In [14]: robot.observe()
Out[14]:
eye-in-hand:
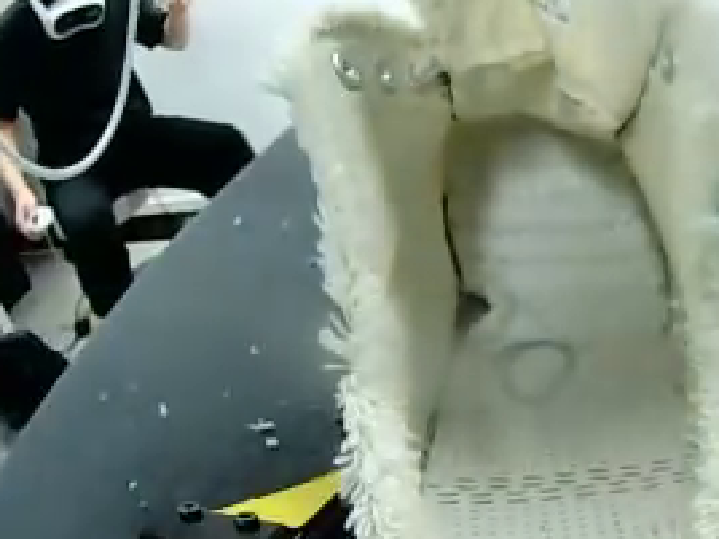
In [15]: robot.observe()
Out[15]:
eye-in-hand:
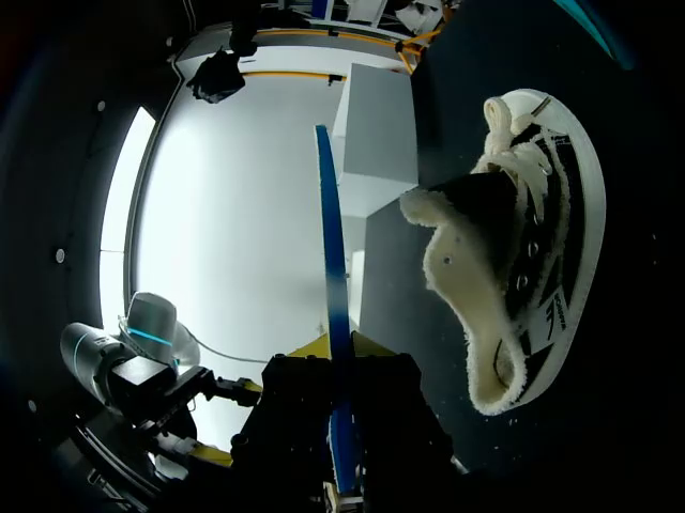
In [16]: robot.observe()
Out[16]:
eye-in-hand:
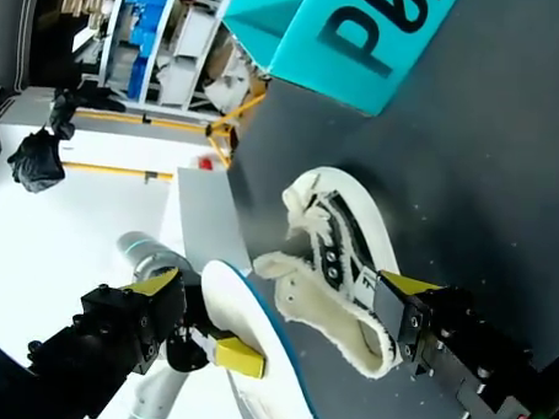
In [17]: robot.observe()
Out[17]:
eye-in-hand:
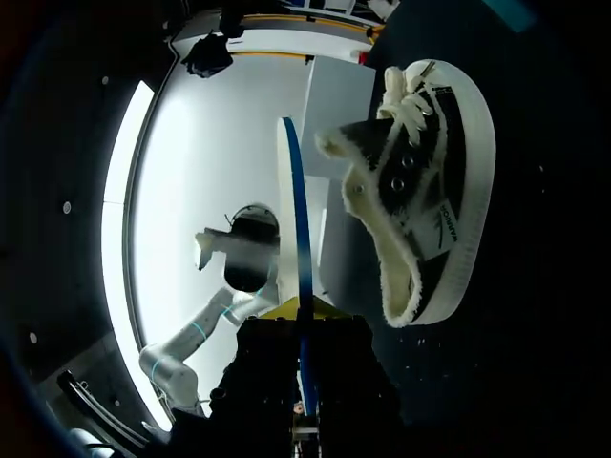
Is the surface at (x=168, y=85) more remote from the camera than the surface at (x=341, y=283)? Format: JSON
{"estimate": true}
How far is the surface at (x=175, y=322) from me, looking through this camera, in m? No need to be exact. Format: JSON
{"estimate_m": 1.63}
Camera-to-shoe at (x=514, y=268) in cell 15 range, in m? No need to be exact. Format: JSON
{"estimate_m": 0.08}
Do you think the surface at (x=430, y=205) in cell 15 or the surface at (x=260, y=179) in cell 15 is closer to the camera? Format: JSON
{"estimate": "surface at (x=430, y=205) in cell 15"}
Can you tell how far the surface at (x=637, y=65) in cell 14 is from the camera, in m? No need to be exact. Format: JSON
{"estimate_m": 0.13}
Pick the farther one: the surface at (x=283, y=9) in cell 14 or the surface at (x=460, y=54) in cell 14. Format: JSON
{"estimate": "surface at (x=283, y=9) in cell 14"}
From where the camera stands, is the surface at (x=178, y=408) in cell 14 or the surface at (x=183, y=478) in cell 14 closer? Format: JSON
{"estimate": "surface at (x=183, y=478) in cell 14"}
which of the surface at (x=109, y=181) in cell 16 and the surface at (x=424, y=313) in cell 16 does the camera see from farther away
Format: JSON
{"estimate": "surface at (x=109, y=181) in cell 16"}
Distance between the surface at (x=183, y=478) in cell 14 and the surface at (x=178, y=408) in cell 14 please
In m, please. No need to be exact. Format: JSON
{"estimate_m": 0.03}
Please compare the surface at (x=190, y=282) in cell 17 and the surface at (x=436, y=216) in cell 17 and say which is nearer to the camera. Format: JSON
{"estimate": "surface at (x=436, y=216) in cell 17"}
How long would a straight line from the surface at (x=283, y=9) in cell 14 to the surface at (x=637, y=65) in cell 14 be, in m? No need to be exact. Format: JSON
{"estimate_m": 1.58}
